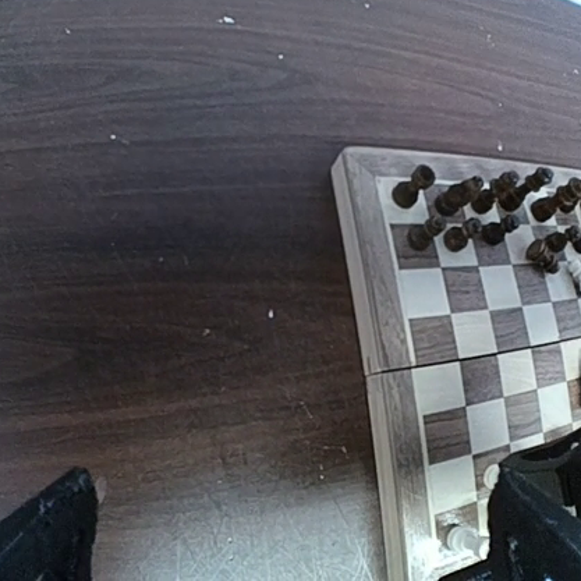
Input: How far would the fingers have to move in a straight line to touch the board at (x=477, y=337) (cm)? Tell me briefly.
Output: About 21.4 centimetres.
